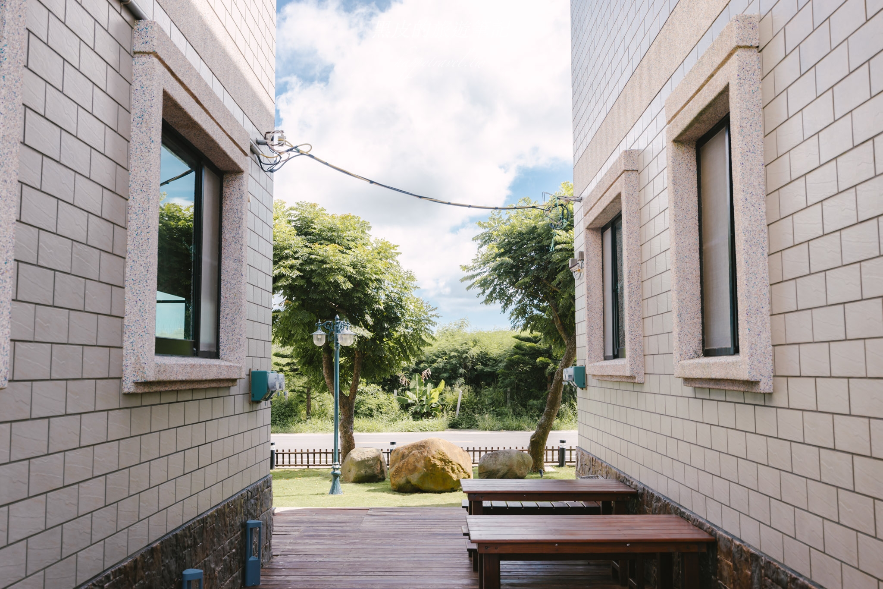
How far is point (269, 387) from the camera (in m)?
5.152
